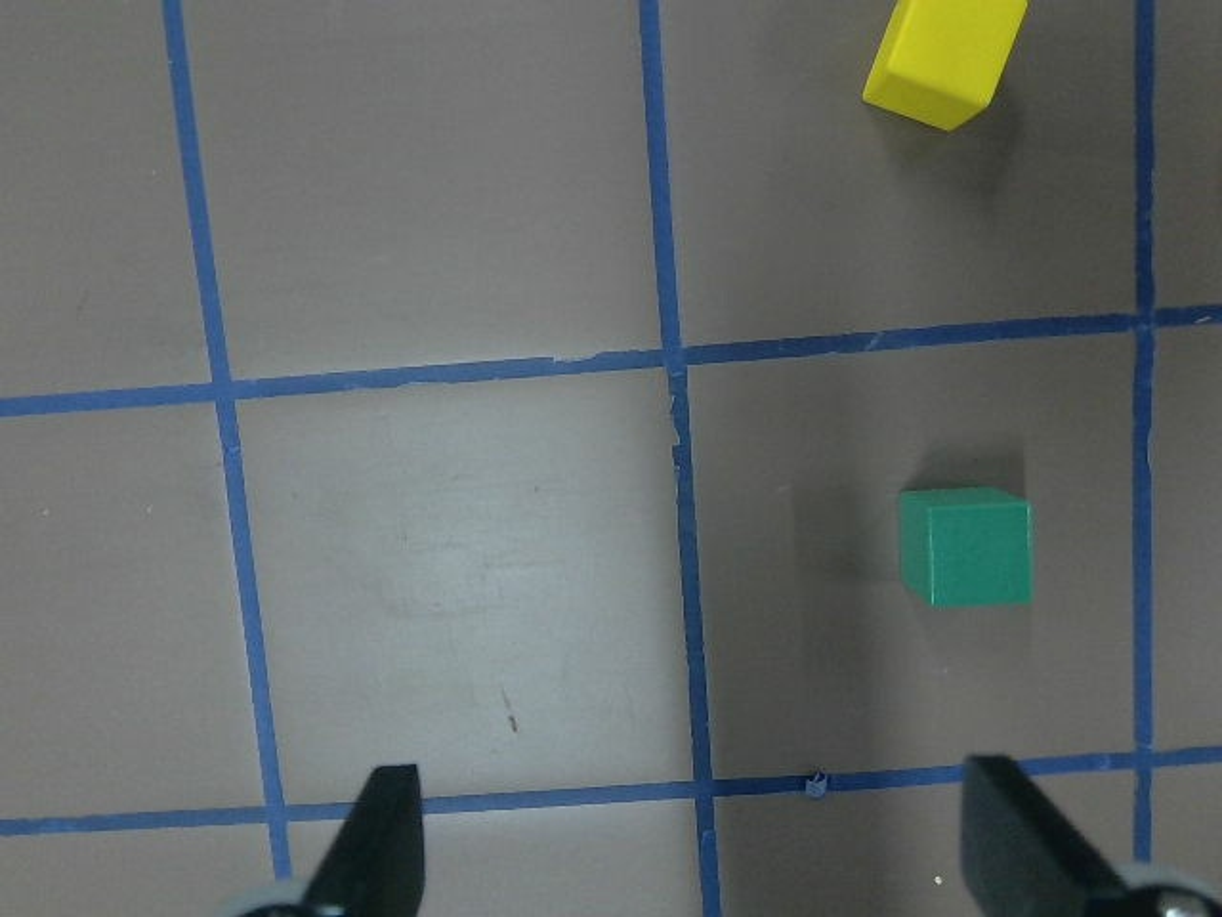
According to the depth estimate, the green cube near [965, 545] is 16 inches from the camera.
